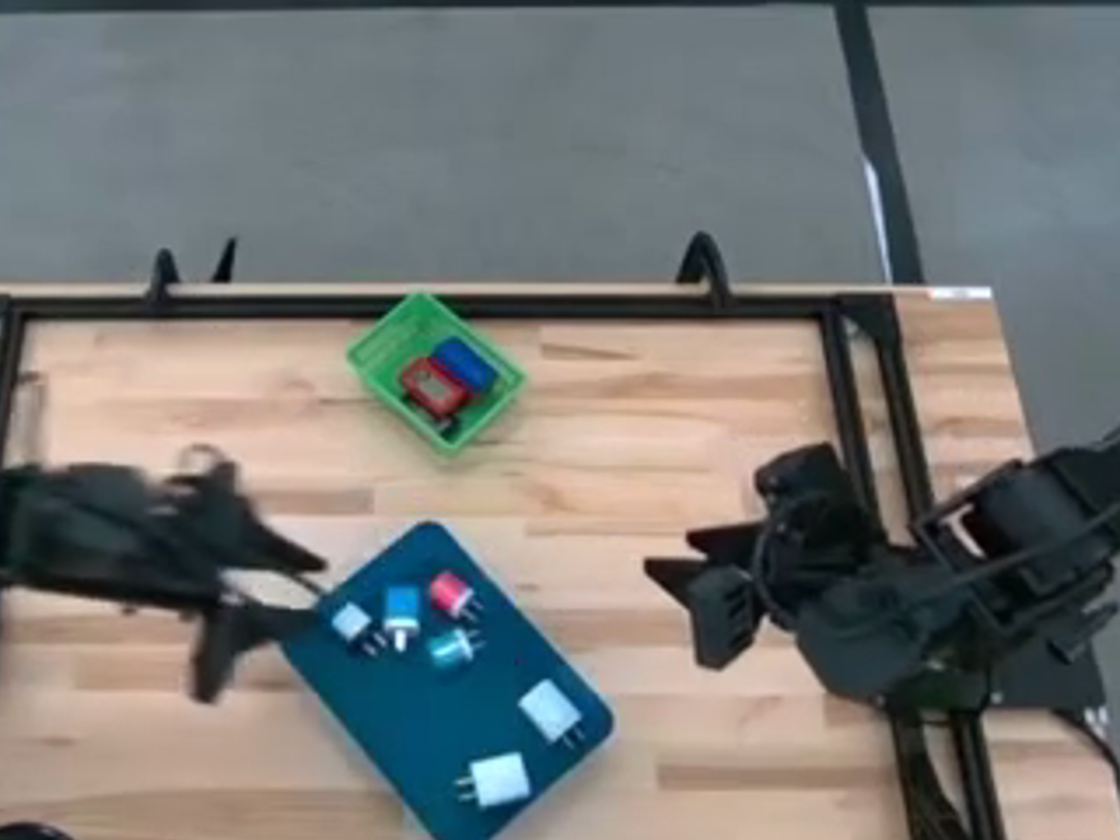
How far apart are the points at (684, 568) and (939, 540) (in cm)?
16.2
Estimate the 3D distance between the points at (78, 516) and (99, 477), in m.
0.029
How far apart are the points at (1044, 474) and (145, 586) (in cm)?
54.8
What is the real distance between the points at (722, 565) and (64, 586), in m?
0.429
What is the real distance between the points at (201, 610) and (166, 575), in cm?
4.5
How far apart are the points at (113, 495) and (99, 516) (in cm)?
1.6
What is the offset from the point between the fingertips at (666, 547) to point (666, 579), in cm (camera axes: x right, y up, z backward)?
-0.8, -1.8, 3.6
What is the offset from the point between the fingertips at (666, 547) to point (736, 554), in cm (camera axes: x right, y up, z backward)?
4.7, -0.4, 0.6
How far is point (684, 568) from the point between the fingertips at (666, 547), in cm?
5.8
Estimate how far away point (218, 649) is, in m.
0.735
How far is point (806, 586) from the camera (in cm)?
66.7
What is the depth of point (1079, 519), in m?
0.570
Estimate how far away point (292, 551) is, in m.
0.831
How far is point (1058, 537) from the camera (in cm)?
56.8
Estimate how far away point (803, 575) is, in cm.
66.9
